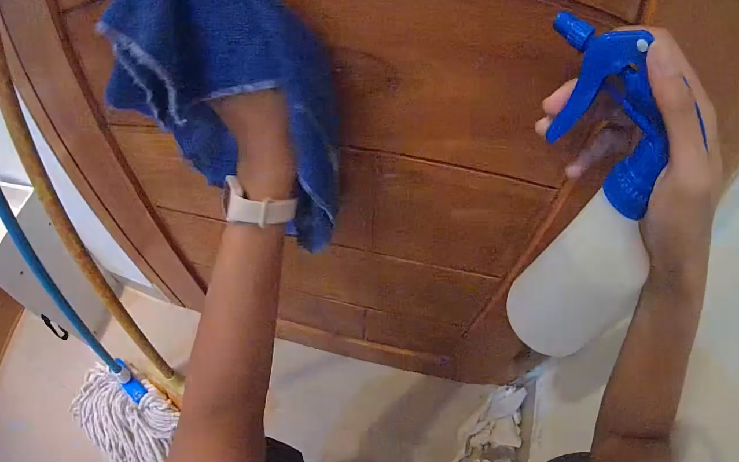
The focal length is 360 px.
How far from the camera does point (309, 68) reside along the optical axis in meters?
0.21

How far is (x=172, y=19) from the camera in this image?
0.17 metres

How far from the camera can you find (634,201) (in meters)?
0.15

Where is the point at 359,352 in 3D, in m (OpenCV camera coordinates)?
(-0.017, 0.245, 0.692)

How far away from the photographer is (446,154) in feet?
0.91

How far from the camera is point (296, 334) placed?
0.67m

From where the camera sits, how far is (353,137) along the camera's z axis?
0.28m

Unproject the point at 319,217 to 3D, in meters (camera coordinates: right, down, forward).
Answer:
(-0.041, -0.011, 0.286)

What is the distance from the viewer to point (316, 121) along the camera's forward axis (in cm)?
23.3

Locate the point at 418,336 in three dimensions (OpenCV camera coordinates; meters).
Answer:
(0.085, 0.179, 0.589)

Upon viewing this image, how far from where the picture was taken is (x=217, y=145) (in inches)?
12.22

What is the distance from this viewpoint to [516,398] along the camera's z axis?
2.156 feet
